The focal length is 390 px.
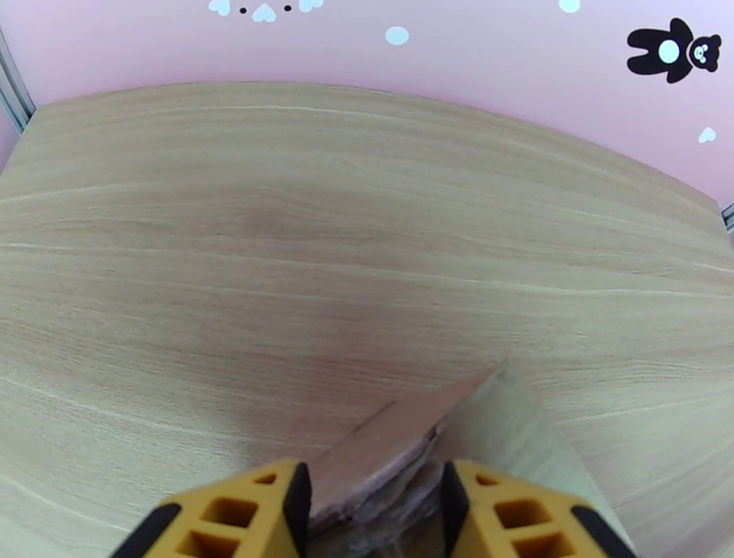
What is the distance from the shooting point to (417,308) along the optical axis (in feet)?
0.947

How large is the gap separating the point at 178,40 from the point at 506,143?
14.31 inches

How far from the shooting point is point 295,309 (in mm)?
273

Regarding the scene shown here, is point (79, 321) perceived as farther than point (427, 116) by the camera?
No

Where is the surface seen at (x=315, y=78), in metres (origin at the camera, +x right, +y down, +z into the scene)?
(-0.060, -0.216, 0.359)

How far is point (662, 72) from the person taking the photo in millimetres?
280

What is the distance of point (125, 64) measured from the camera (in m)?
0.302

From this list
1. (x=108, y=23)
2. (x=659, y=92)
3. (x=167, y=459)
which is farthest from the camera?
(x=659, y=92)

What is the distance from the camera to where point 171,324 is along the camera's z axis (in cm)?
25.3

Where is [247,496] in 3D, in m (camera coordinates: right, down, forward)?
(-0.026, 0.044, 0.068)

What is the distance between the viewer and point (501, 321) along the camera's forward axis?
0.296m

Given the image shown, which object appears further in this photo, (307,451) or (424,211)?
(424,211)

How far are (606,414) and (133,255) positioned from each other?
428 millimetres

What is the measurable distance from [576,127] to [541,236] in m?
0.185

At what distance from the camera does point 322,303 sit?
0.912 ft

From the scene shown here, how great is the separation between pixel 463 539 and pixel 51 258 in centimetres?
36.5

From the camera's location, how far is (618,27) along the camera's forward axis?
0.248 meters

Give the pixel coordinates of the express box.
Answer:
(516, 431)
